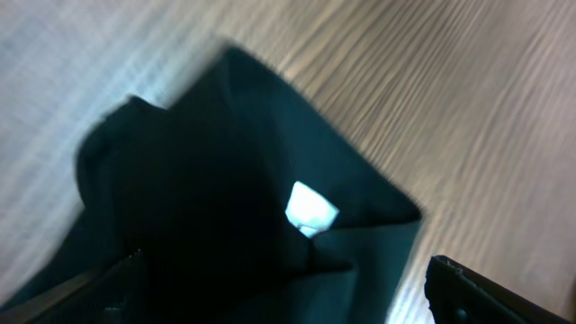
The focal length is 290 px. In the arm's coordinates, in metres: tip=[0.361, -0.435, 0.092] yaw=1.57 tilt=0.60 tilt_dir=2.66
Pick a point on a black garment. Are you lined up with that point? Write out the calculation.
Black garment: at (191, 167)
Spot straight below the gripper: (241, 225)
Offset right in the picture ≈ -0.031 m
Offset up in the picture ≈ 0.036 m
Picture right, in the arm's axes = (cos(yaw), sin(yaw)) = (cos(1.57), sin(1.57)) = (0.001, 1.000)
Picture up, in the arm's axes = (-sin(yaw), cos(yaw)) = (-1.000, 0.001)
Move = offset right × picture right + offset up × picture up = -0.031 × (0.001, 1.000) + 0.036 × (-1.000, 0.001) = (-0.036, -0.031) m
New position = tip + move = (0.361, -0.435) + (-0.036, -0.031) = (0.325, -0.466) m
Length of the move = √((-0.036)² + (-0.031)²) = 0.048 m
Lined up (within 0.02 m)? 0.048 ≥ 0.02, so no
